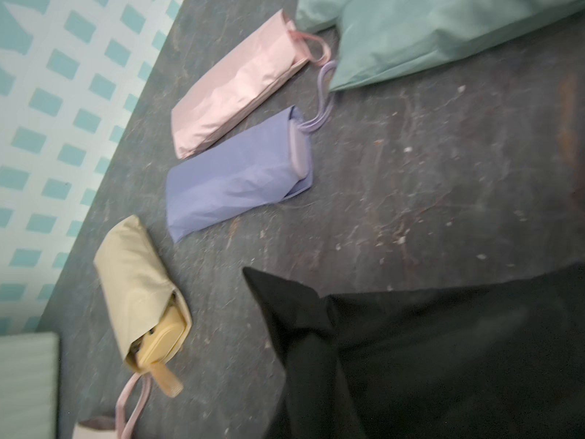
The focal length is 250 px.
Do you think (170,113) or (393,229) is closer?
(393,229)

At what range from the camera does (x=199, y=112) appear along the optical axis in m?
0.263

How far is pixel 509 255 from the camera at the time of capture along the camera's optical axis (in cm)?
13.4

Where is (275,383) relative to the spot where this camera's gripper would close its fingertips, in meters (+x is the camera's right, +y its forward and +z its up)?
(-0.021, 0.104, -0.074)

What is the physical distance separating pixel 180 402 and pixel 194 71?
1.275 feet

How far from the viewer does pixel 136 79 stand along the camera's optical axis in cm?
47.4

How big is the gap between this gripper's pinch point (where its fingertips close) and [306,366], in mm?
18

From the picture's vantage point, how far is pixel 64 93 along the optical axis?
0.417 m

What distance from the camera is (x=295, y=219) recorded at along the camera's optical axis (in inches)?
8.68

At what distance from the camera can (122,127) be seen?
1.594ft

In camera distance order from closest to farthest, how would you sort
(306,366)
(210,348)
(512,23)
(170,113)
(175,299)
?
1. (306,366)
2. (512,23)
3. (210,348)
4. (175,299)
5. (170,113)

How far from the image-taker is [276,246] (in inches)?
8.90

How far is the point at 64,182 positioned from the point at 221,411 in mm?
459

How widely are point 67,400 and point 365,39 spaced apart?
531mm

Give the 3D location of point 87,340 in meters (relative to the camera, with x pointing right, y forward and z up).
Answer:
(-0.279, 0.366, -0.155)

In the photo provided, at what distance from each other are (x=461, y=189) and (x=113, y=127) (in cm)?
56.2

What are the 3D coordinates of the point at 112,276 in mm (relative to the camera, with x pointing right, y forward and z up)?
(-191, 281, -56)

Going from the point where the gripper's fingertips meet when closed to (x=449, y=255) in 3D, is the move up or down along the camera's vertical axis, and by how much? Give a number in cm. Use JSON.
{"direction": "up", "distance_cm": 2.6}

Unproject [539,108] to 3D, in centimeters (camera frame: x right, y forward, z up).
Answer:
(15.4, 13.8, 6.4)

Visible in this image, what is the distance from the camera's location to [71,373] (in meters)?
0.371

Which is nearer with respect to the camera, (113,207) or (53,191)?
(113,207)

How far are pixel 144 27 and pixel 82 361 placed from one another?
0.509 metres

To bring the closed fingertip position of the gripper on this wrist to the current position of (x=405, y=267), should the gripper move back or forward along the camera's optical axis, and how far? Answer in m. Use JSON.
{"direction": "forward", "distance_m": 0.067}

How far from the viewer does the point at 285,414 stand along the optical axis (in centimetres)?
6.4

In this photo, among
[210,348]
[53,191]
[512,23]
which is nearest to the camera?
[512,23]

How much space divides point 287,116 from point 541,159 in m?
0.173

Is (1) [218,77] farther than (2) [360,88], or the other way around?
(1) [218,77]
